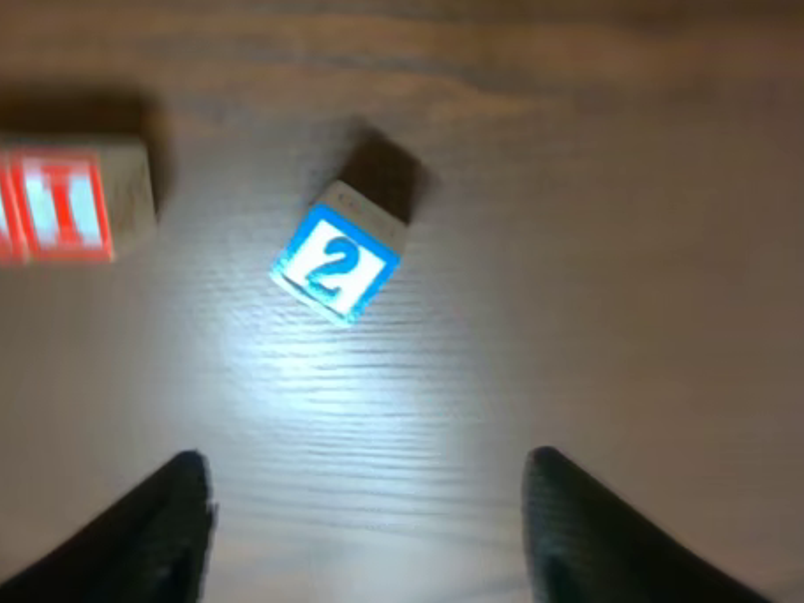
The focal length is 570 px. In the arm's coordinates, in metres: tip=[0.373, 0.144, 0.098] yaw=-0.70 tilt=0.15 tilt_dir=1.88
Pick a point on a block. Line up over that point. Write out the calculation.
Block: at (339, 260)
Spot straight below the gripper: (401, 277)
Gap right in the picture ≈ -0.016 m
Gap up in the picture ≈ 0.015 m
Picture right, in the arm's axes = (cos(yaw), sin(yaw)) = (cos(-0.70), sin(-0.70)) = (0.765, -0.644)
Picture up, in the arm's axes = (-sin(yaw), cos(yaw)) = (0.644, 0.765)
Move = gap right * picture right + gap up * picture up = -0.016 * (0.765, -0.644) + 0.015 * (0.644, 0.765) = (-0.003, 0.022) m
New position = tip + move = (0.373, 0.144) + (-0.003, 0.022) = (0.370, 0.166) m
Length of the move = sqrt((-0.003)^2 + 0.022^2) = 0.022 m
Lined up to begin with (within 0.02 m)? 0.022 >= 0.02, so no
